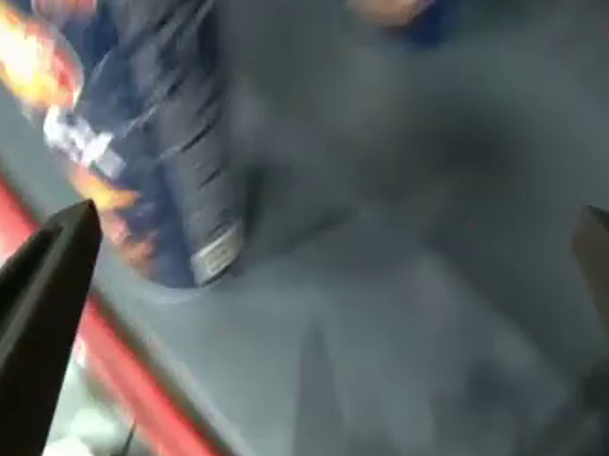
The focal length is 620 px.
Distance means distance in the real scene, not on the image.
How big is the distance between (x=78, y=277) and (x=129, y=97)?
0.086m

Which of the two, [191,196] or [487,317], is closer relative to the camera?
[191,196]

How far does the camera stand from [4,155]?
1.122 ft

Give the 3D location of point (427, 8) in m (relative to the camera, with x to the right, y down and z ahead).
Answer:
(0.073, -0.130, 0.369)

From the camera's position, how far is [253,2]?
0.409 meters

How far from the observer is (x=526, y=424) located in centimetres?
30.6

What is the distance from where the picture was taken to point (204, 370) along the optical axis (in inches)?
11.97

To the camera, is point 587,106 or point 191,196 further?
point 587,106

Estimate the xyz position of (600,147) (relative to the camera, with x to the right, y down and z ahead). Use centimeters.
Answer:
(18.1, -4.9, 37.9)

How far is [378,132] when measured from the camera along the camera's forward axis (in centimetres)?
37.6

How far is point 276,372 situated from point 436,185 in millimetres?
144

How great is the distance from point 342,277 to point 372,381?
0.188 feet

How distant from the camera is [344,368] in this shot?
1.024 feet

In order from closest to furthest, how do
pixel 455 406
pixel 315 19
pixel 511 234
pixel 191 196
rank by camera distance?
pixel 191 196
pixel 455 406
pixel 511 234
pixel 315 19

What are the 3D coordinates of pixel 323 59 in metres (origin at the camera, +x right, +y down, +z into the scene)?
(0.012, -0.108, 0.397)

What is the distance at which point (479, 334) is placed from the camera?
325 mm

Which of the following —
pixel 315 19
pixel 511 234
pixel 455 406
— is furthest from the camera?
pixel 315 19

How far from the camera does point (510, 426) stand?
0.305 meters

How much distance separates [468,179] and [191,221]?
0.600 ft

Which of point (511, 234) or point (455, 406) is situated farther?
point (511, 234)

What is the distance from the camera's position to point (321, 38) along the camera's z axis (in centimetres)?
40.3

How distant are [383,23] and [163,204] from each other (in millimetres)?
220

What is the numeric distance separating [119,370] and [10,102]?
0.551 ft
